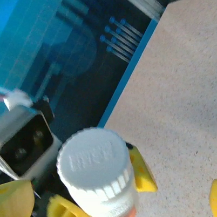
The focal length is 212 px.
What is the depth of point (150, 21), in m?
0.807
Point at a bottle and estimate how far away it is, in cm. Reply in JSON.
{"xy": [95, 167], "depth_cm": 11.7}
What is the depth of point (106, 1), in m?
0.724
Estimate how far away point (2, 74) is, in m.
0.644
